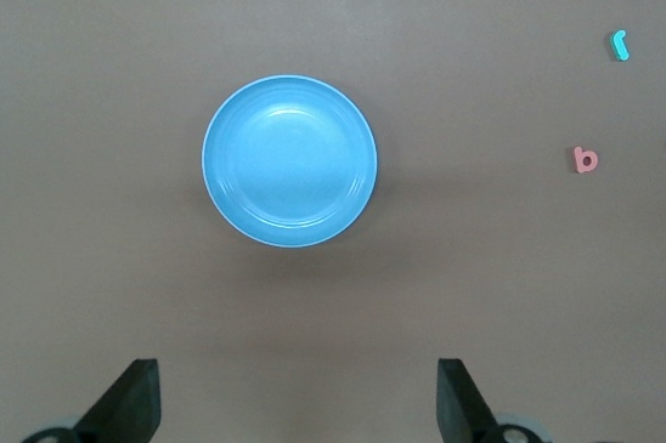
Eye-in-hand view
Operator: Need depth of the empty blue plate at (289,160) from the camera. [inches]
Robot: about 22 inches
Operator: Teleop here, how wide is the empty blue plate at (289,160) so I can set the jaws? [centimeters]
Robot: about 20 centimeters
